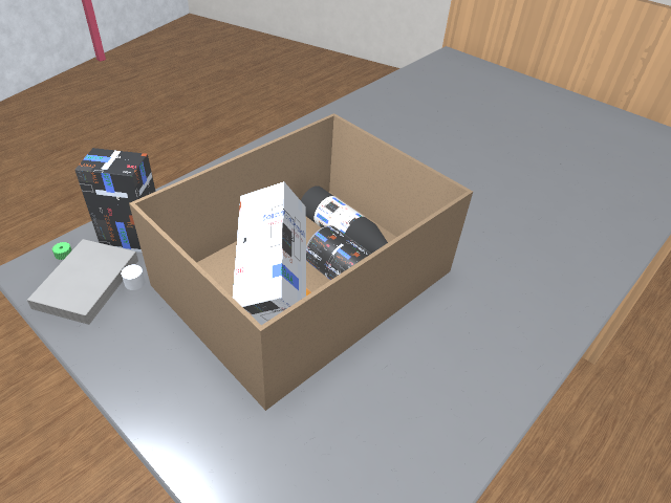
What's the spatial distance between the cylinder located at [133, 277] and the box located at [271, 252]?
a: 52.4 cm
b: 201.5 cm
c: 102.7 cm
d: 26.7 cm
d
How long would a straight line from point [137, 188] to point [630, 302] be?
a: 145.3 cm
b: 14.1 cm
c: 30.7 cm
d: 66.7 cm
a
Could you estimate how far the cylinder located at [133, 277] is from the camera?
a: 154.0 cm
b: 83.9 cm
b
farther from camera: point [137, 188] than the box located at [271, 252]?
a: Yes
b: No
a
